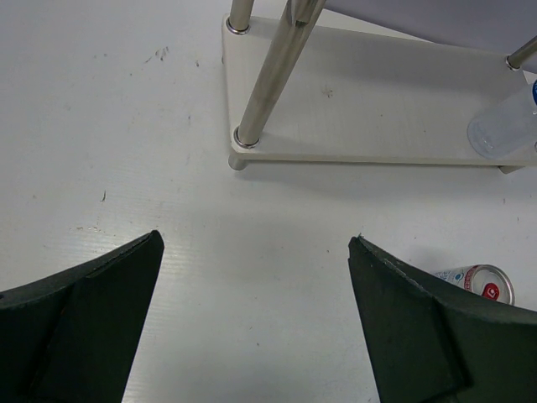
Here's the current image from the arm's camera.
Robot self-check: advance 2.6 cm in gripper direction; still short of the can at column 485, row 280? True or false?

True.

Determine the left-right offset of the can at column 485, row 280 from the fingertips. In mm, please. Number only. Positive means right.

215

